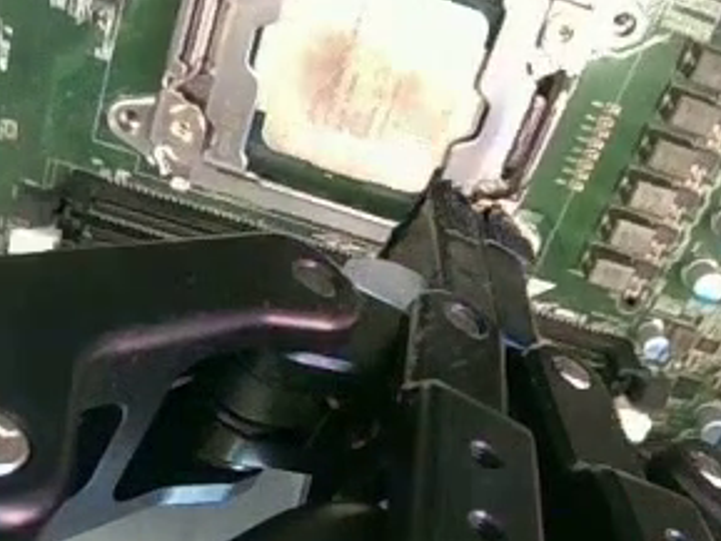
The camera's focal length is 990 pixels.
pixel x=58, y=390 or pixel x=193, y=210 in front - pixel x=58, y=390
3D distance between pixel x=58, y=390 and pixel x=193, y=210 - 6 inches
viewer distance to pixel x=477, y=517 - 3 inches
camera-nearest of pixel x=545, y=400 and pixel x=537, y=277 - pixel x=545, y=400
